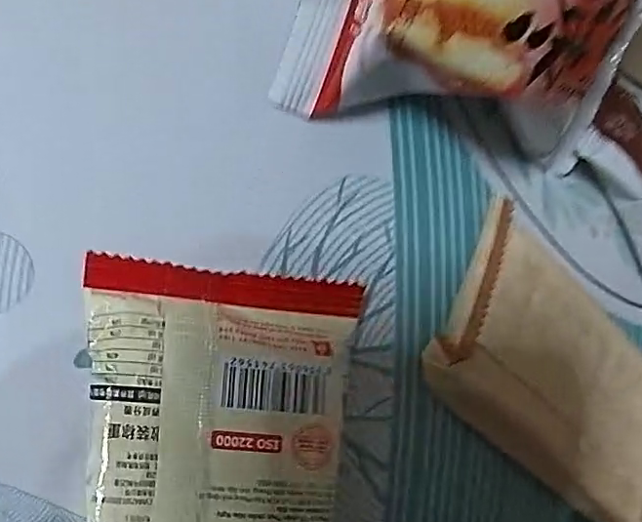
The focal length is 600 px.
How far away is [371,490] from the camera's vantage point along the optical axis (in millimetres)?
154

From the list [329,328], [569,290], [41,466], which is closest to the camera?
[41,466]

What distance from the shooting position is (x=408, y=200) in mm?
173

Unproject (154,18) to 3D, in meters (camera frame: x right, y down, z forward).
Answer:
(-0.041, -0.070, 0.155)

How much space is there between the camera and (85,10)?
0.488 feet

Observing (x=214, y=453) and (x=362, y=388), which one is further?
(x=362, y=388)

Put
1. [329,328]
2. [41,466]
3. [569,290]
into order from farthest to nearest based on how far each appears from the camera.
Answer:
[569,290] > [329,328] > [41,466]

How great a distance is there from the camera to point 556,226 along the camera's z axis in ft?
0.639

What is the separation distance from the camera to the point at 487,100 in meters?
0.192

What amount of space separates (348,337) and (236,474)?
4.5cm

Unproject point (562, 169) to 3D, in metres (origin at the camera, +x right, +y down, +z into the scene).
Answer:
(0.085, -0.035, 0.198)

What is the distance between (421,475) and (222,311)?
2.93 inches

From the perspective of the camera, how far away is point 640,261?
21.1 cm

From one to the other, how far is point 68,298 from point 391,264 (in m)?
0.086

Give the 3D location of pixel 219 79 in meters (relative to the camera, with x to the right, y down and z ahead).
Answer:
(-0.025, -0.050, 0.158)

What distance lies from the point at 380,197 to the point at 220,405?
0.075m

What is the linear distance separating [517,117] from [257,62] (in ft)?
0.239

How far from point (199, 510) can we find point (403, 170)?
0.109 meters

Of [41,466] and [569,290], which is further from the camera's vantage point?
[569,290]

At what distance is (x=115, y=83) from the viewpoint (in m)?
0.148

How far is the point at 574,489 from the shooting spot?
0.170 meters

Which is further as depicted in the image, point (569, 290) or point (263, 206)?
point (569, 290)

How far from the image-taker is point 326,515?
0.440 feet
